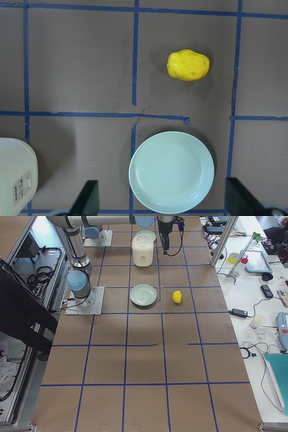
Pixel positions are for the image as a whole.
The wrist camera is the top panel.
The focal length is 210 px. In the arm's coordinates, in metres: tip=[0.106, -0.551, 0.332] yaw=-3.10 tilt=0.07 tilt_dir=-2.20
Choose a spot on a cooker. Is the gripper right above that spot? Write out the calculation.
Cooker: at (15, 175)
Spot straight below the gripper: (144, 126)
Gap right in the picture ≈ -0.240 m
Gap up in the picture ≈ -0.072 m
Picture right, in the arm's axes = (cos(yaw), sin(yaw)) = (cos(-3.10), sin(-3.10)) = (-0.999, -0.042)
Picture up, in the arm's axes = (-sin(yaw), cos(yaw)) = (0.042, -0.999)
Move = gap right × picture right + gap up × picture up = -0.240 × (-0.999, -0.042) + (-0.072) × (0.042, -0.999) = (0.237, 0.082) m
Target = tip + move = (0.106, -0.551) + (0.237, 0.082) = (0.343, -0.469) m
Length of the move = √(0.237² + 0.082²) = 0.251 m
Lined up (within 0.02 m)? 0.251 ≥ 0.02, so no
